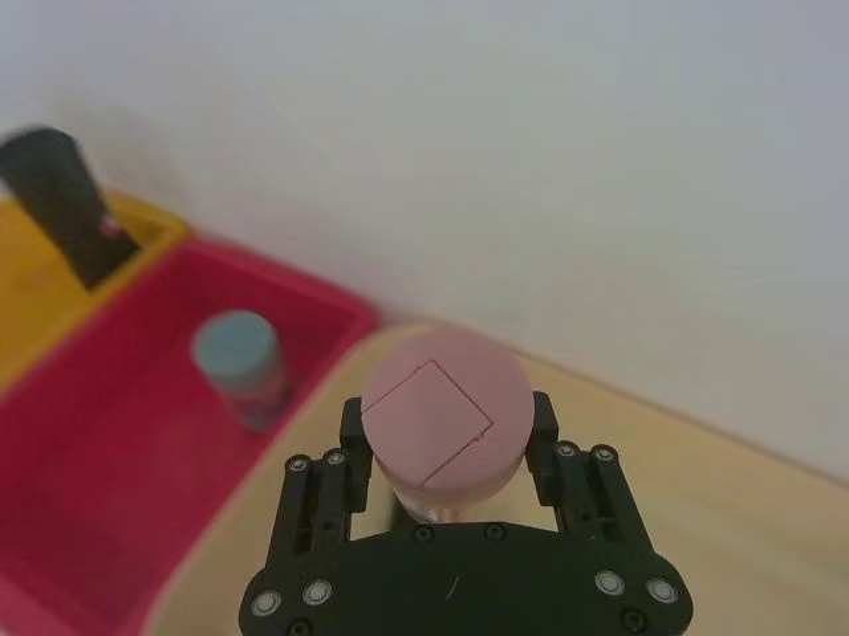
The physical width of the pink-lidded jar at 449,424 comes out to 5.1 cm.
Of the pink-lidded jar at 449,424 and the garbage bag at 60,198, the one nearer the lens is the pink-lidded jar.
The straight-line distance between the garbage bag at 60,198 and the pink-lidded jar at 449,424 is 33.1 cm.
